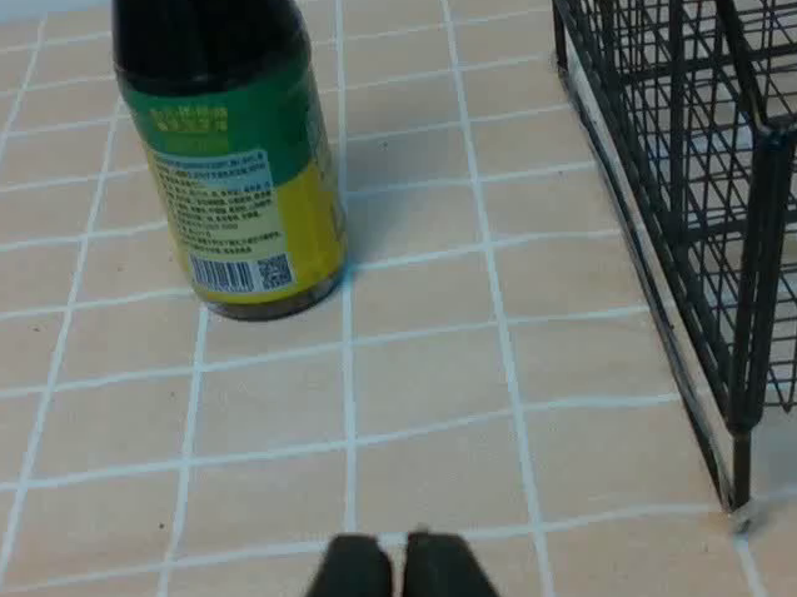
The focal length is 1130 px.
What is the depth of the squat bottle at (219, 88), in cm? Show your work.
Actual span ≈ 5.2 cm
Endpoints: (128, 108), (312, 69)
Span in the image = √((312 − 128)² + (108 − 69)²) = 188 px
Depth = focal length × actual span ÷ span in the image = 1130 × 5.2 ÷ 188 = 31.3 cm
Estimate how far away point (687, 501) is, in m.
0.290
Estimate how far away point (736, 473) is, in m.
0.271
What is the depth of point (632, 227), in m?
0.372
